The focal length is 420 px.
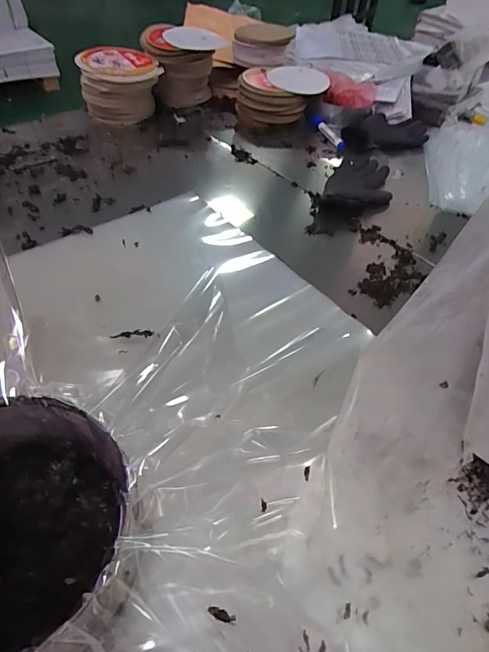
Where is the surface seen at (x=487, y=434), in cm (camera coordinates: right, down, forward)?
(17.8, 7.9, 30.8)

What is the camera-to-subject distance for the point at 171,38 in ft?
2.834

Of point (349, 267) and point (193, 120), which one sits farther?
point (193, 120)

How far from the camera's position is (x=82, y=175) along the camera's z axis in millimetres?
747

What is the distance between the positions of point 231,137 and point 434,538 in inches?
31.60

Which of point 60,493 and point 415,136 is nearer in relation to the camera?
point 60,493

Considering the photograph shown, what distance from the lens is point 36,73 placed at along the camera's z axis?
2139 millimetres

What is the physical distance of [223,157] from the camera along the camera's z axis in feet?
2.728

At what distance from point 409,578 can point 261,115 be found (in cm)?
86.4

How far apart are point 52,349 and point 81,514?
0.660 ft

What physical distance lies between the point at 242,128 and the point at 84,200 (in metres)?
0.395

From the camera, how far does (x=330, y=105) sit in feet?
2.994

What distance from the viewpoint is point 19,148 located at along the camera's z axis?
0.787 m

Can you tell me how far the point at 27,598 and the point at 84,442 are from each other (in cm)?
12.1

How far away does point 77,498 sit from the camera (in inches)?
14.87

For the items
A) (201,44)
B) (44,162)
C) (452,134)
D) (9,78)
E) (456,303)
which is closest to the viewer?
(456,303)

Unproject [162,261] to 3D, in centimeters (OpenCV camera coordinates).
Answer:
(-11.8, -9.3, 60.6)

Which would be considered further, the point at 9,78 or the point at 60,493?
the point at 9,78

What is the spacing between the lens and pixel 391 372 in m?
0.337

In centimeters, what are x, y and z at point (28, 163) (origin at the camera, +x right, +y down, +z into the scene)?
(-38.9, -29.3, 75.6)

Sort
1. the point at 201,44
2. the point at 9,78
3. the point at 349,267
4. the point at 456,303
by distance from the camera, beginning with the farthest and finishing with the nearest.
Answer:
the point at 9,78 → the point at 201,44 → the point at 349,267 → the point at 456,303

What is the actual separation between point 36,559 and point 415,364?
34.7cm

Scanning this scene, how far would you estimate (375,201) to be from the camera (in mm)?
746
